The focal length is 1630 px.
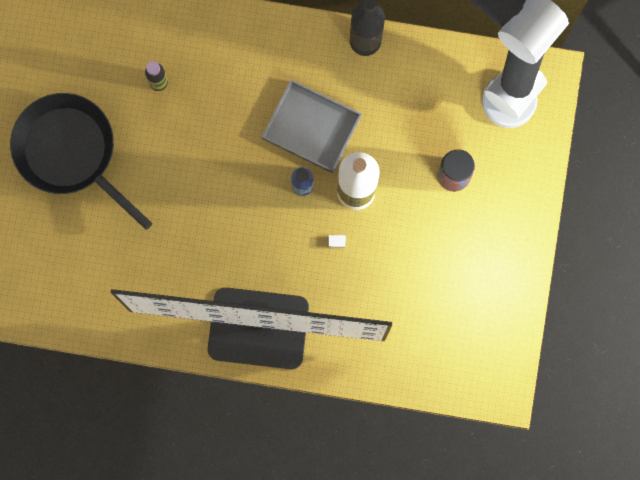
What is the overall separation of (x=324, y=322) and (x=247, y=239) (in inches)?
17.74

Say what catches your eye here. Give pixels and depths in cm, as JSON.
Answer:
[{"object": "jar", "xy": [456, 170], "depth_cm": 368.8}]

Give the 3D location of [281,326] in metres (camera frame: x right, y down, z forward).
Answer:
(-0.085, 0.191, 3.604)

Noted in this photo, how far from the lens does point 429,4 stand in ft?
14.105

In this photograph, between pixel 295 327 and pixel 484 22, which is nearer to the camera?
pixel 295 327

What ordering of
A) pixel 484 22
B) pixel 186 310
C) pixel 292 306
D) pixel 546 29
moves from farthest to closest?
pixel 484 22
pixel 292 306
pixel 186 310
pixel 546 29

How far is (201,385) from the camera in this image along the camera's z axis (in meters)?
4.559

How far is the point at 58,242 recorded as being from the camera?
149.07 inches

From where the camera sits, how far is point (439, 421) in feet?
14.915

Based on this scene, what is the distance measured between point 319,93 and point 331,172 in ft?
0.615

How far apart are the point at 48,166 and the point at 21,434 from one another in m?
1.035

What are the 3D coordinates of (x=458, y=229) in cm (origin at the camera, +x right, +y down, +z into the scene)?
(32.2, -2.4, 379.5)

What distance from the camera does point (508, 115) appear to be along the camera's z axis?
3.729 metres

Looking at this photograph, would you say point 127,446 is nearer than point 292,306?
No

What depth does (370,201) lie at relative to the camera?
3771mm

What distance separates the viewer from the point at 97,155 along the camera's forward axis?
12.513ft

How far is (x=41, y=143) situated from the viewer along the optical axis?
3.818 metres

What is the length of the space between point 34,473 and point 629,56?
2.059 metres
